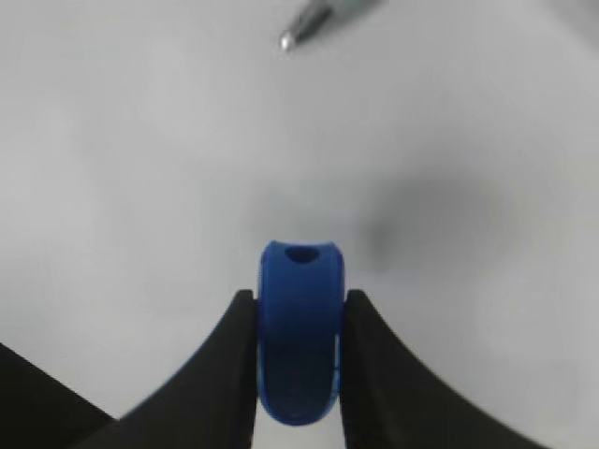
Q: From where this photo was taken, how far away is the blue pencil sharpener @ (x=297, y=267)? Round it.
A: 4 inches
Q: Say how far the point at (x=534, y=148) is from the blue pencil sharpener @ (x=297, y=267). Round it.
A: 3 inches
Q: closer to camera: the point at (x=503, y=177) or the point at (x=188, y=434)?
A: the point at (x=188, y=434)
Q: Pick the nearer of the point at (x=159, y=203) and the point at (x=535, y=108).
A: the point at (x=535, y=108)
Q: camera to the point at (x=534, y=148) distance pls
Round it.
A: 5 inches
